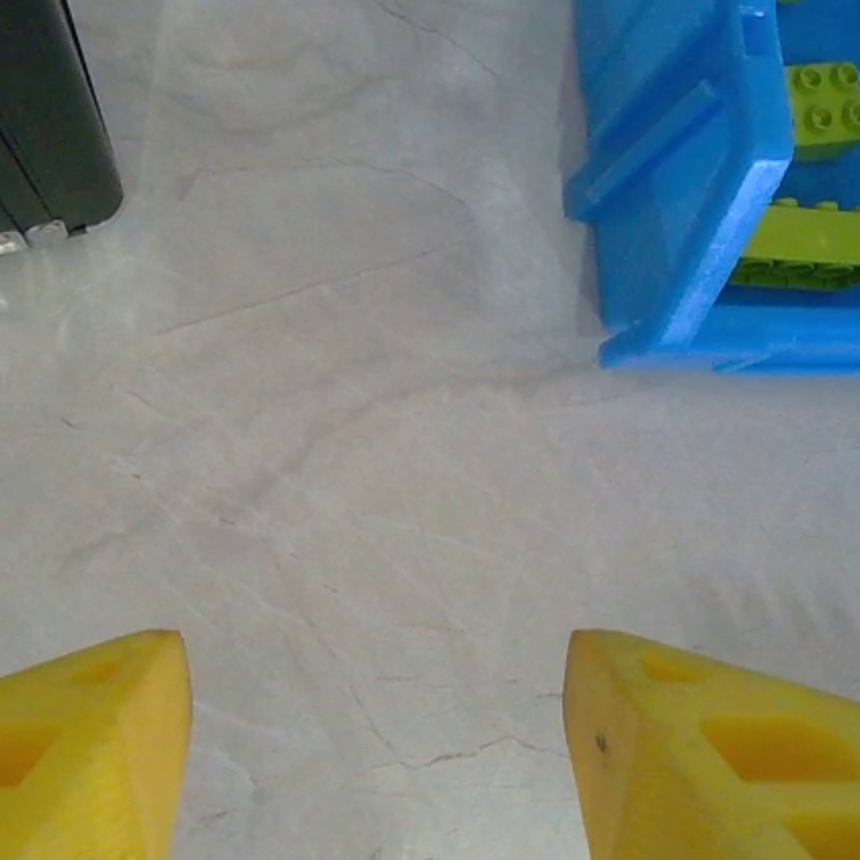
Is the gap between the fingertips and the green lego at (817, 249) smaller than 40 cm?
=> yes
